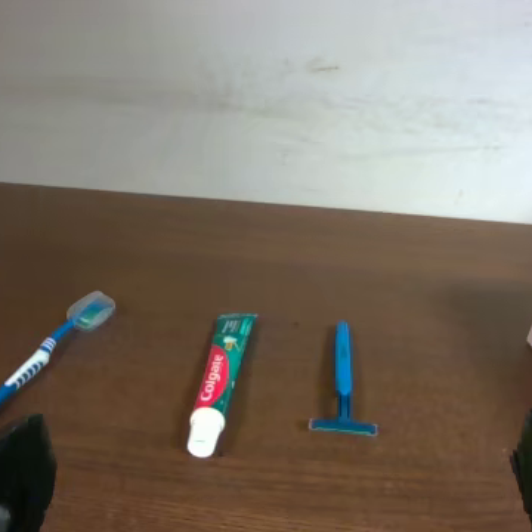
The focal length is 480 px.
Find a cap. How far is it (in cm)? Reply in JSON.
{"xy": [207, 421], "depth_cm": 28.6}
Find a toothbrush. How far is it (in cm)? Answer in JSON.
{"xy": [92, 309], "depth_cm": 39.1}
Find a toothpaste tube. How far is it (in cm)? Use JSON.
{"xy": [234, 324], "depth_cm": 38.0}
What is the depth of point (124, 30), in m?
0.540
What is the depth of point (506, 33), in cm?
50.5
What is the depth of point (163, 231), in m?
0.548
